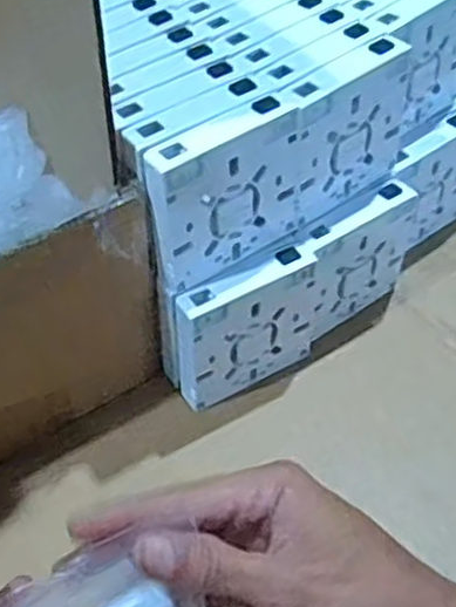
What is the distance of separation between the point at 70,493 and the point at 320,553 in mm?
184

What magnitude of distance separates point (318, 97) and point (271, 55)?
0.044 meters

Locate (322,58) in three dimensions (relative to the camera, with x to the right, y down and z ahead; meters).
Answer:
(0.052, -0.136, 0.462)

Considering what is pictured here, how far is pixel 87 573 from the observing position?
0.323 metres

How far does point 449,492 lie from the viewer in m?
0.476

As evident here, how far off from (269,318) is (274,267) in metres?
0.033

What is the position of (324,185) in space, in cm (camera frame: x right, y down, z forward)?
(5.6, -6.9, 48.5)

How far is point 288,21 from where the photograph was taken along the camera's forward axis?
1.594 ft

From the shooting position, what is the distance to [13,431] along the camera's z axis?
46.7cm

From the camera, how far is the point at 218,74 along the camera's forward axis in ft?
1.478

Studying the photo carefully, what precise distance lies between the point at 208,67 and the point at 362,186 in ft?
0.415

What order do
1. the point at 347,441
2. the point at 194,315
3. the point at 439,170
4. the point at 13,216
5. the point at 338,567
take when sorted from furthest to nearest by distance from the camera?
the point at 439,170, the point at 347,441, the point at 194,315, the point at 13,216, the point at 338,567

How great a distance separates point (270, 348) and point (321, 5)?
209 mm

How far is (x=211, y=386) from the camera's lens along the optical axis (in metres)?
0.500

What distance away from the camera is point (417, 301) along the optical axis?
0.572 meters

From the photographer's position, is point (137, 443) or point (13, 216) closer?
point (13, 216)

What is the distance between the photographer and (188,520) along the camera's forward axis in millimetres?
336

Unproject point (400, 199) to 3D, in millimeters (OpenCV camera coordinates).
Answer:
(106, -64, 516)

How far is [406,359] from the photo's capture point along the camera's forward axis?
1.771 feet

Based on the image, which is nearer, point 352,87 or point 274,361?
point 352,87

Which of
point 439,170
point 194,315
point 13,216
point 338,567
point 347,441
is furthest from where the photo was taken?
point 439,170

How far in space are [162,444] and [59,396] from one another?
7.1 centimetres

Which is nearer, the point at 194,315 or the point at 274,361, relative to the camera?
the point at 194,315
